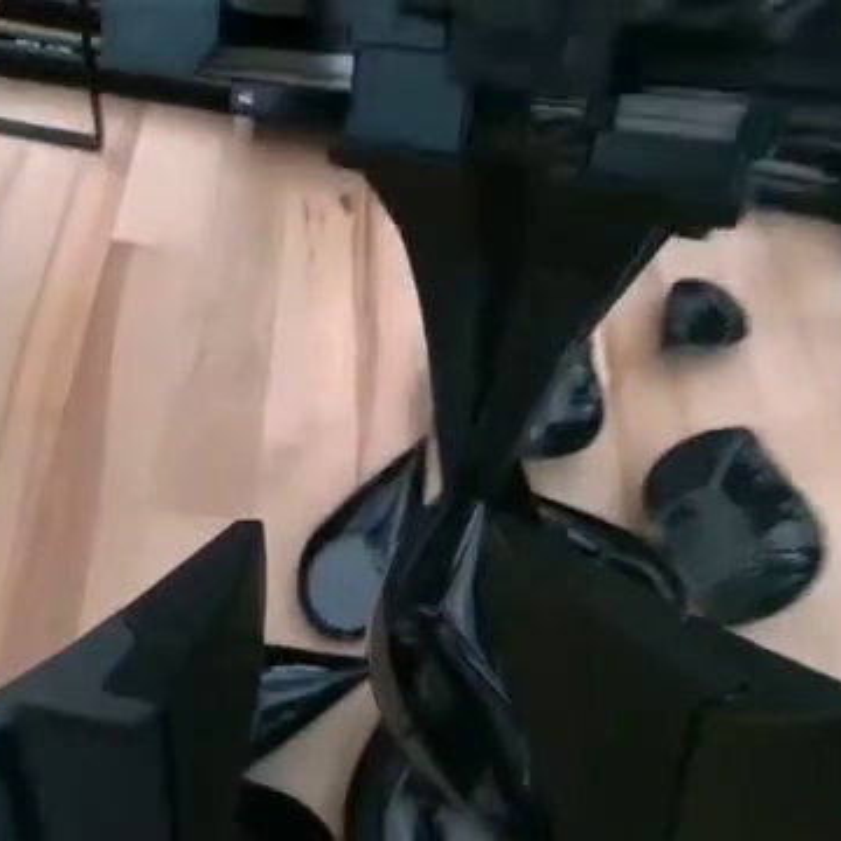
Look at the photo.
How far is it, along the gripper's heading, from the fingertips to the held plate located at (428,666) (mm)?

Approx. 21 millimetres.

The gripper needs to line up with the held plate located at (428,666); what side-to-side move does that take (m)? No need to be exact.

0.01 metres right.

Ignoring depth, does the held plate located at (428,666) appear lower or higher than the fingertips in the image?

Lower.

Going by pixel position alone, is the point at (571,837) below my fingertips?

Yes.

